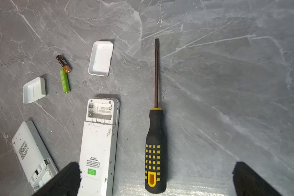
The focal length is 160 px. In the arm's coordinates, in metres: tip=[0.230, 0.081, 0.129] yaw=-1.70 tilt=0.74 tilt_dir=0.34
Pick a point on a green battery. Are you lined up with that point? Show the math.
Green battery: pixel (64, 81)
Spot straight below the gripper: (189, 138)
Error right in the picture ≈ -0.222 m
Error up in the picture ≈ 0.085 m
Picture right, in the arm's axes = (cos(yaw), sin(yaw)) = (cos(-1.70), sin(-1.70)) = (-0.129, -0.992)
Picture up, in the arm's axes = (-sin(yaw), cos(yaw)) = (0.992, -0.129)
Move = error right × picture right + error up × picture up = -0.222 × (-0.129, -0.992) + 0.085 × (0.992, -0.129) = (0.113, 0.209) m
New position = tip + move = (0.230, 0.081) + (0.113, 0.209) = (0.343, 0.290) m
Distance to move = √(0.113² + 0.209²) = 0.238 m
Lined up (within 0.02 m)? 0.238 ≥ 0.02, so no
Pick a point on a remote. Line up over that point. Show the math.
Remote: pixel (99, 150)
Spot straight below the gripper: (189, 138)
Error right in the picture ≈ -0.129 m
Error up in the picture ≈ -0.020 m
Picture right, in the arm's axes = (cos(yaw), sin(yaw)) = (cos(-1.70), sin(-1.70)) = (-0.129, -0.992)
Picture up, in the arm's axes = (-sin(yaw), cos(yaw)) = (0.992, -0.129)
Move = error right × picture right + error up × picture up = -0.129 × (-0.129, -0.992) + (-0.020) × (0.992, -0.129) = (-0.003, 0.131) m
New position = tip + move = (0.230, 0.081) + (-0.003, 0.131) = (0.227, 0.212) m
Distance to move = √((-0.003)² + 0.131²) = 0.131 m
Lined up to begin with (within 0.02 m)? 0.131 ≥ 0.02, so no
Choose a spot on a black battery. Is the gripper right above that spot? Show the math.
Black battery: pixel (63, 63)
Spot straight below the gripper: (189, 138)
Error right in the picture ≈ -0.228 m
Error up in the picture ≈ 0.118 m
Picture right, in the arm's axes = (cos(yaw), sin(yaw)) = (cos(-1.70), sin(-1.70)) = (-0.129, -0.992)
Picture up, in the arm's axes = (-sin(yaw), cos(yaw)) = (0.992, -0.129)
Move = error right × picture right + error up × picture up = -0.228 × (-0.129, -0.992) + 0.118 × (0.992, -0.129) = (0.146, 0.211) m
New position = tip + move = (0.230, 0.081) + (0.146, 0.211) = (0.376, 0.292) m
Distance to move = √(0.146² + 0.211²) = 0.257 m
Lined up (within 0.02 m)? 0.257 ≥ 0.02, so no
